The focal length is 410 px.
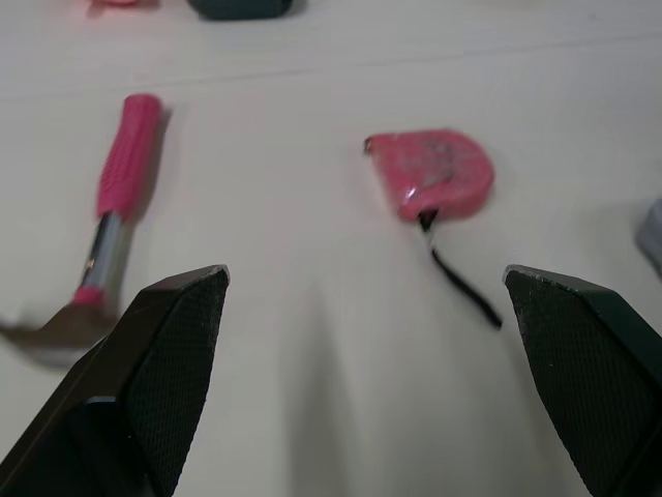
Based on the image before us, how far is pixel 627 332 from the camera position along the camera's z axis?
65 mm

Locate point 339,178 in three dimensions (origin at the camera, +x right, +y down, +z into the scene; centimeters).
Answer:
(0.4, -3.8, 22.4)

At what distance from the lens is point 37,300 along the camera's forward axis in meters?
0.172

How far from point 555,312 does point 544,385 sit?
1.6 centimetres

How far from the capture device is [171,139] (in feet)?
0.821

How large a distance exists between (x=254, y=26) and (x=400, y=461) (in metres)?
0.362

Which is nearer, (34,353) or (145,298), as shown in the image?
(145,298)

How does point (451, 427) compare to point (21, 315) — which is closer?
point (451, 427)

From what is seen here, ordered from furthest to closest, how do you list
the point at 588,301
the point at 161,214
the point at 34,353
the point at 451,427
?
1. the point at 161,214
2. the point at 34,353
3. the point at 451,427
4. the point at 588,301

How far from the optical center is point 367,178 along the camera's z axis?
0.735 ft

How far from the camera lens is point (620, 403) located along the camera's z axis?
6.3cm

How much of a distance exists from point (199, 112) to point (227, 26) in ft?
0.462

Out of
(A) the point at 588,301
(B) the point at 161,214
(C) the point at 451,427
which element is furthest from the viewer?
(B) the point at 161,214

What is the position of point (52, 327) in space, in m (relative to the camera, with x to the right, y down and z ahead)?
(-0.108, 0.031, 0.156)

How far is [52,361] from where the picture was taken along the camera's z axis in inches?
6.08

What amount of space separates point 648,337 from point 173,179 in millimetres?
220

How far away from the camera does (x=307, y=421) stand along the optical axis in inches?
5.61

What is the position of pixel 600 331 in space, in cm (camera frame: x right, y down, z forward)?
(4.5, 1.4, 6.7)

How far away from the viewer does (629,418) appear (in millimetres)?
61

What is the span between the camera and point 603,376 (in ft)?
0.217

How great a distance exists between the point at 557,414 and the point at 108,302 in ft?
0.531

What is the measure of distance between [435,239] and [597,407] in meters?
0.132

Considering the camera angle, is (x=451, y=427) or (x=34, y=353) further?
(x=34, y=353)
